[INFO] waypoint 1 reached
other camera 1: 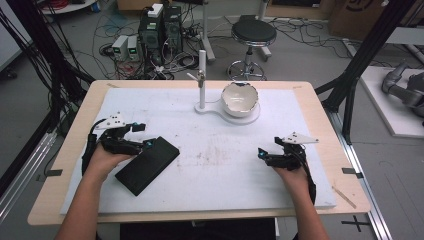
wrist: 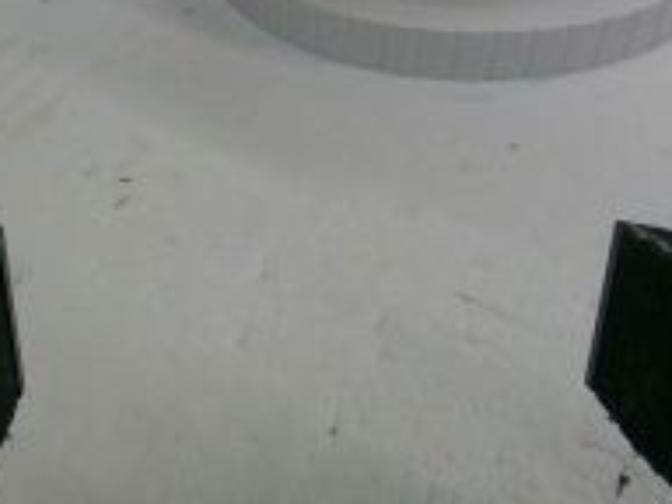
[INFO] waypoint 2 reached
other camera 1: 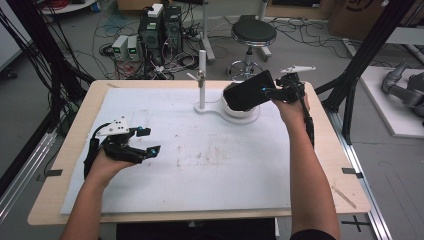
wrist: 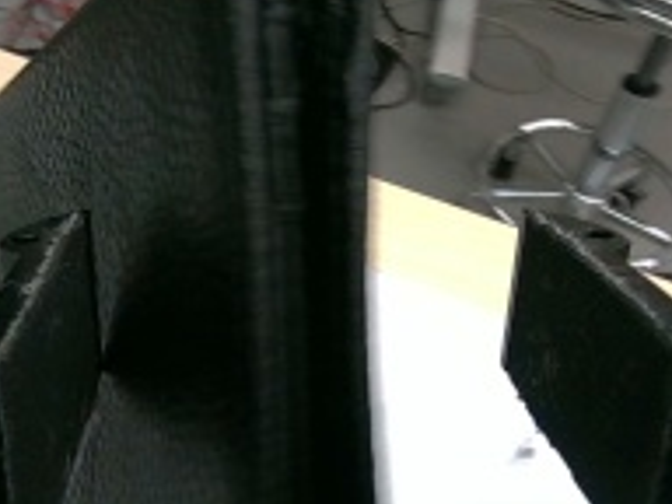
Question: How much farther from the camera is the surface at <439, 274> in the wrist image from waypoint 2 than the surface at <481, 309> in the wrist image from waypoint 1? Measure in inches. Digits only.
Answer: 7.6

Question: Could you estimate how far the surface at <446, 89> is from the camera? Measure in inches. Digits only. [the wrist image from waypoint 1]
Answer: 8.5

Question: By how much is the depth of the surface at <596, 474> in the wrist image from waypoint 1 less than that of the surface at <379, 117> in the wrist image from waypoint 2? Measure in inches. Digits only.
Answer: 52.5

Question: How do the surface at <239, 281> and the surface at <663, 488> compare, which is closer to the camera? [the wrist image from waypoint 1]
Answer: surface at <663, 488>

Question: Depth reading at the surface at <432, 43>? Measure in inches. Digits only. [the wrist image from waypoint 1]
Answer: 8.5

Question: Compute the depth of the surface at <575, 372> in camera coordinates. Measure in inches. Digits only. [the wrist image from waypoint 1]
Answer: 6.0

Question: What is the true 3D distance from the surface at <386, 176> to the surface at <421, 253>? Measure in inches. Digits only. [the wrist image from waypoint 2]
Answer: 39.7

